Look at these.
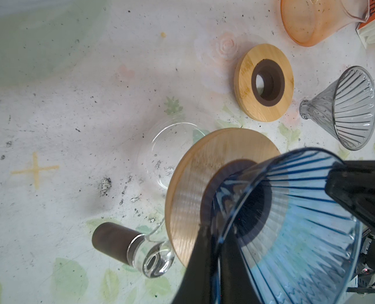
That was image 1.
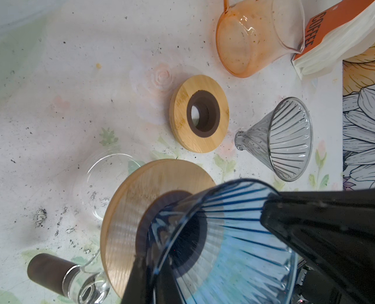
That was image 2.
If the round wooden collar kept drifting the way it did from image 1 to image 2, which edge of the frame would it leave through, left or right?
left
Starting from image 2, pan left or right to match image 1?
left
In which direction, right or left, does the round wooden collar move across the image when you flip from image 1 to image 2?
left
